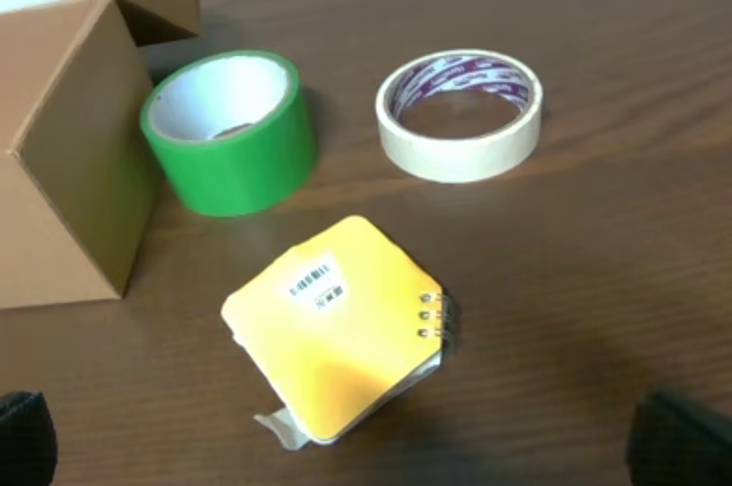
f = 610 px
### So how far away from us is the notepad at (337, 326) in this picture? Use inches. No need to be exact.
The notepad at (337, 326) lies at roughly 10 inches from the camera.

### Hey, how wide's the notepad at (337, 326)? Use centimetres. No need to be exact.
The notepad at (337, 326) measures 8 centimetres across.

